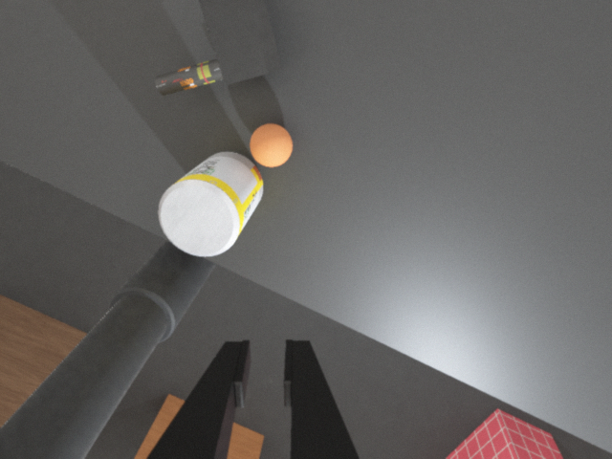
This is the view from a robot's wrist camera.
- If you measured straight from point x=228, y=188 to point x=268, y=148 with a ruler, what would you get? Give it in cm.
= 6.4
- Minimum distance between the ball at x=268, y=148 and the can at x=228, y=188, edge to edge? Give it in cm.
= 1.2
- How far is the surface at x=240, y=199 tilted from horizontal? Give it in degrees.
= 90
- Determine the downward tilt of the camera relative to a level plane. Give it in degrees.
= 65
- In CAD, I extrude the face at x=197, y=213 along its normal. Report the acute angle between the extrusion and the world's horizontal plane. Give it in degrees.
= 90
